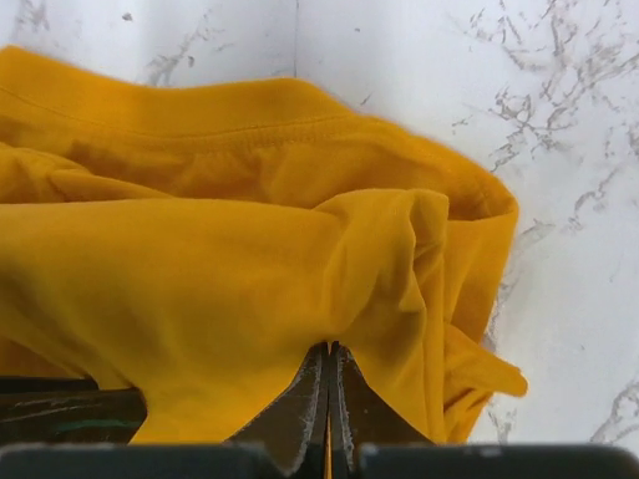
**So if I just push forward from here, do I pass within 4 centimetres of the cloth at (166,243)? Answer yes or no.**
No.

**In this picture, how far from the camera is the cloth? (in centimetres) Leave out the unit.**
13.6

